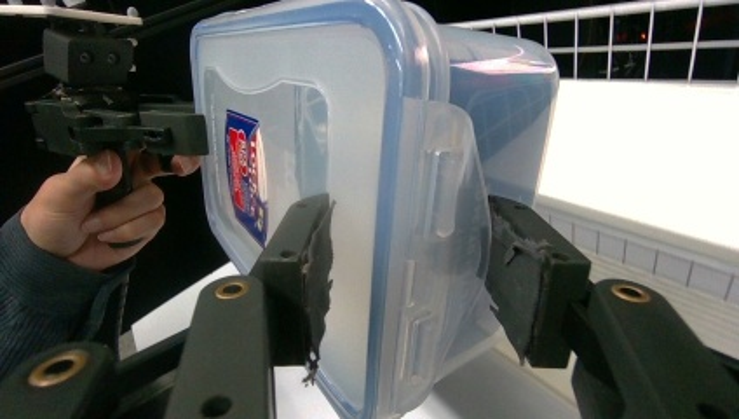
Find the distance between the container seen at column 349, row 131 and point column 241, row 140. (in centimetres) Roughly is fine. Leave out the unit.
12
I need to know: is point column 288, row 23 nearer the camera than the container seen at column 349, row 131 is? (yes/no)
no
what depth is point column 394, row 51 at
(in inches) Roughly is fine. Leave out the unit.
3
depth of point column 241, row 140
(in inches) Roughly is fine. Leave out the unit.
8
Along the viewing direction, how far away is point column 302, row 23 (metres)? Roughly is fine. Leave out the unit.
0.10
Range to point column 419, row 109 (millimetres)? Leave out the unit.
77
